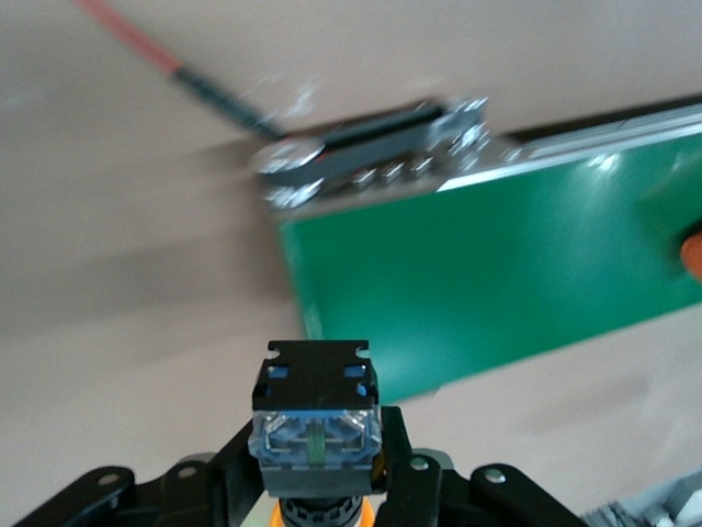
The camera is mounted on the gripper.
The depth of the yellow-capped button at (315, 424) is 113 millimeters.
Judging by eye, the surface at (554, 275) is 261 millimeters from the camera.
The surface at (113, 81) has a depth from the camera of 201 millimeters.
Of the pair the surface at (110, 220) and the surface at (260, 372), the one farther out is the surface at (110, 220).
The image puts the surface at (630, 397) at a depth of 538 millimeters.
